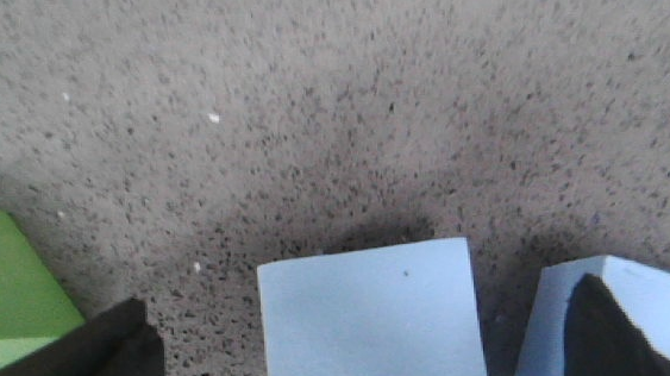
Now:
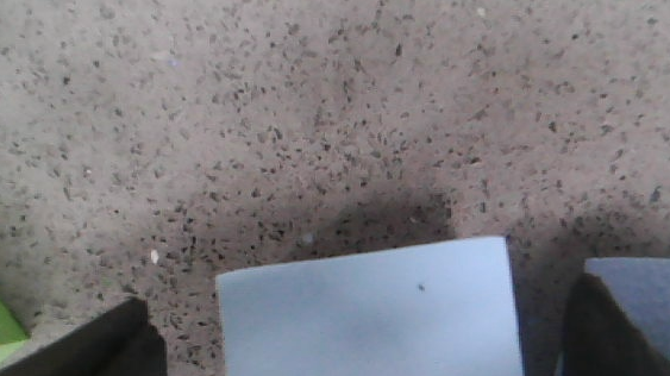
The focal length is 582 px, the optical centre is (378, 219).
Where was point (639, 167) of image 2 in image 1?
[582, 196]
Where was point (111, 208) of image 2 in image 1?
[163, 230]
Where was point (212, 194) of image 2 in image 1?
[244, 218]
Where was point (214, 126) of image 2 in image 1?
[246, 165]
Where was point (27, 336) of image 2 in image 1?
hidden
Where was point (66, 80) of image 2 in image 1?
[130, 130]
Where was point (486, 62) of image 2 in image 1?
[459, 116]
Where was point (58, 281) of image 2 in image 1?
[120, 287]
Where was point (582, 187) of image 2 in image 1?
[537, 212]
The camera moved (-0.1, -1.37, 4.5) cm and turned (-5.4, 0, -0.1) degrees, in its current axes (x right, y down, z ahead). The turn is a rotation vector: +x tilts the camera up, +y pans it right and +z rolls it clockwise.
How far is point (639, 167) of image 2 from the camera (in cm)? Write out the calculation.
Match in image 1: (582, 196)
Lens distortion: small
With the camera's turn undone = (582, 196) rotated by (5.4, 0, 0.1) degrees = (584, 141)
Parallax in x = 584 - 639 = -55 px
Pixels from centre = 584 - 378 = 206 px
Depth = (focal length · move right - pixels from centre · move ahead) / parallax = (582 · (-0.1) - 206 · 4.5) / (-55) = (-58.2 - 927) / (-55) = -985.2 / (-55) = 17.9 cm
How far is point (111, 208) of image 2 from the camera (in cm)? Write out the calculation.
Match in image 1: (163, 230)
Lens distortion: small
With the camera's turn undone = (163, 230) rotated by (5.4, 0, 0.1) degrees = (162, 175)
Parallax in x = 162 - 111 = 51 px
Pixels from centre = 162 - 378 = -216 px
Depth = (focal length · move right - pixels from centre · move ahead) / parallax = (582 · (-0.1) - (-216) · 4.5) / 51 = (-58.2 - (-972)) / 51 = 913.8 / 51 = 17.9 cm
